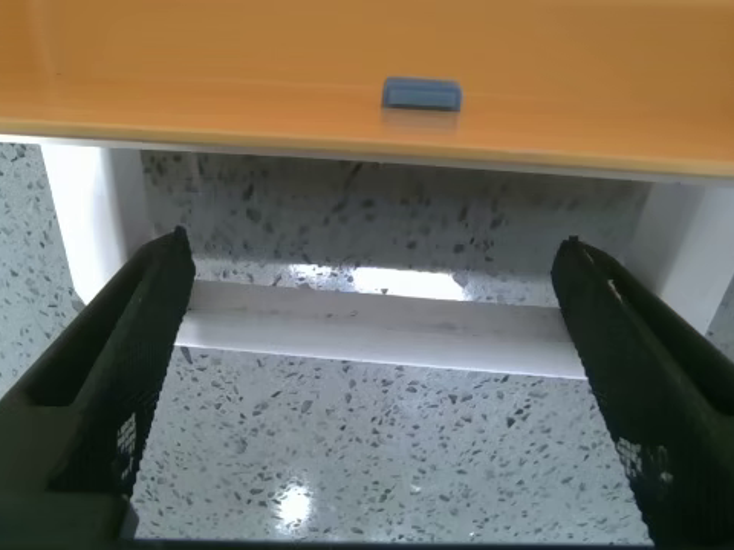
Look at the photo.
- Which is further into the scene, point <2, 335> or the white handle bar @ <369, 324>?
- Point <2, 335>.
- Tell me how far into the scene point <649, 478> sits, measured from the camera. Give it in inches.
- Approximately 3.5 in.
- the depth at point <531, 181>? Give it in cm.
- Approximately 13.9 cm.
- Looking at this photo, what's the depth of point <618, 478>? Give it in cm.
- Approximately 18.2 cm.
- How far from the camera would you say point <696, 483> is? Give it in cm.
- Approximately 7.6 cm.
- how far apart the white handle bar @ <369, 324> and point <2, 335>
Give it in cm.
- Approximately 13.4 cm.
